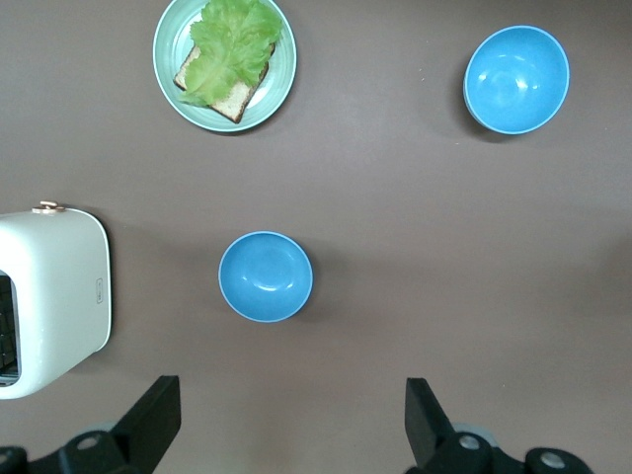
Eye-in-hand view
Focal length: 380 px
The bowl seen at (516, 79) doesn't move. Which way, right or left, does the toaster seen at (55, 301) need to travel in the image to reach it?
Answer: right
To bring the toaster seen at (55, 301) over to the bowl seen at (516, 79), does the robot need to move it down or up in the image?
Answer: up
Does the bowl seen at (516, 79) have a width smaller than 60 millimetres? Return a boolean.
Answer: false
